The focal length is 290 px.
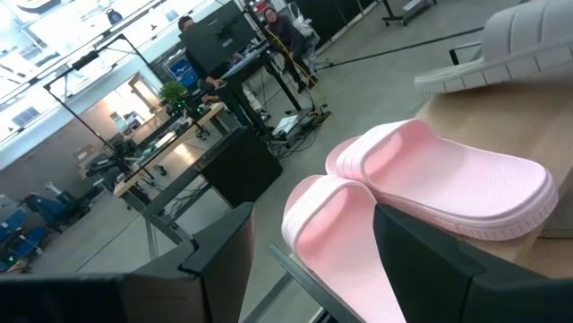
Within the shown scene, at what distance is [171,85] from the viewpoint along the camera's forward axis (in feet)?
8.804

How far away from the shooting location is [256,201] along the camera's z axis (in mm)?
2673

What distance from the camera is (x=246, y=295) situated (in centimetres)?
185.8

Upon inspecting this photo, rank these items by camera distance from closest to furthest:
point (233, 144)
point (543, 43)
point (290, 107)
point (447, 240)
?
point (447, 240), point (543, 43), point (233, 144), point (290, 107)

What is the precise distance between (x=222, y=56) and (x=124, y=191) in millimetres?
1520

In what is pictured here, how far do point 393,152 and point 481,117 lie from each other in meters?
0.121

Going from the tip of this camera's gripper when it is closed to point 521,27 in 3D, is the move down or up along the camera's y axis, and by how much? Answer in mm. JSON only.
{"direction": "up", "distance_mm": 158}

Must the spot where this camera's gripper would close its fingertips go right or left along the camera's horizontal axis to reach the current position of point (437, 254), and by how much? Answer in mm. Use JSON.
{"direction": "right", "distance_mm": 25}

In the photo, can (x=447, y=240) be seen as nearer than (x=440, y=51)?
Yes

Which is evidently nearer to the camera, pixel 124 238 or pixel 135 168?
pixel 135 168

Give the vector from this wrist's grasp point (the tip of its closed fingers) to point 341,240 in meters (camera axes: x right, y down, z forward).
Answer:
(0.040, 0.054, 0.165)

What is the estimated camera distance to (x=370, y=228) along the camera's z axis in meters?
0.273

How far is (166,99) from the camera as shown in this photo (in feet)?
8.958

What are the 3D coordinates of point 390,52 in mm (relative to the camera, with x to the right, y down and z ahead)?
(1207, -1321, 3426)

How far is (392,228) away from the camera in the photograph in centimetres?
9.0

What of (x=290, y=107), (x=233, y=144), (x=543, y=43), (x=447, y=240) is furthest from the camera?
(x=290, y=107)

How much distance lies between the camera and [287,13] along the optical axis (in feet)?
13.209

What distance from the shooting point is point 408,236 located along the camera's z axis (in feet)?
0.265

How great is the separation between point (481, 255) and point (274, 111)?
3.838 meters

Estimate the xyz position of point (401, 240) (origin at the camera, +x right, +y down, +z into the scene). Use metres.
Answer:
(0.033, 0.023, 0.085)

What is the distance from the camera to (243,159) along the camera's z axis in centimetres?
255.3

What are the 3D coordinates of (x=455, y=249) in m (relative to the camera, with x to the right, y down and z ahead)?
(0.040, 0.021, 0.069)

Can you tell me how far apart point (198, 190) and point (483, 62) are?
2724 millimetres

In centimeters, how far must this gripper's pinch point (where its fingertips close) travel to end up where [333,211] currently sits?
18.1

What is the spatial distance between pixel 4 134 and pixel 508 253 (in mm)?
5402

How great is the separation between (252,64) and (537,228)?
2.882 metres
